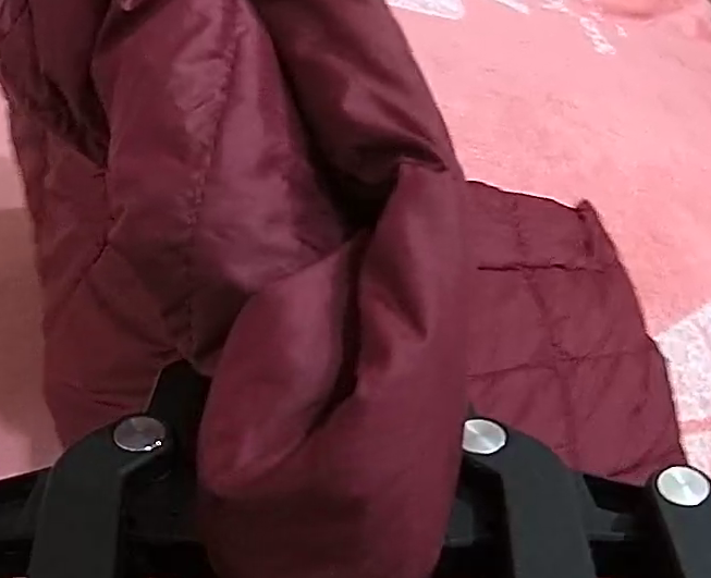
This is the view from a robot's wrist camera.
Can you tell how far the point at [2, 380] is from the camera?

In this image, the depth of the point at [2, 380] is roughly 28.9 centimeters.

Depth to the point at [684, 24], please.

The point at [684, 24] has a depth from the camera of 83.9 centimeters.

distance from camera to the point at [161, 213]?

The estimated depth of the point at [161, 213] from the camera is 8.4 centimeters.

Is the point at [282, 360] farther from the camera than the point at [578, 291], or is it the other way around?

Seen from the camera, of the point at [282, 360] and the point at [578, 291] the further one is the point at [578, 291].

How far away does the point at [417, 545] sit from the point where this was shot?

The point at [417, 545] appears at a camera distance of 7.2 centimeters.

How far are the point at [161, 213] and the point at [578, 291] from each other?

Measured in 3D, the distance from the point at [161, 213] to the point at [578, 291] is 33.0 centimeters.

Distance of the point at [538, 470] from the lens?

The z-distance from the camera to the point at [538, 470] is 7.9 centimeters.

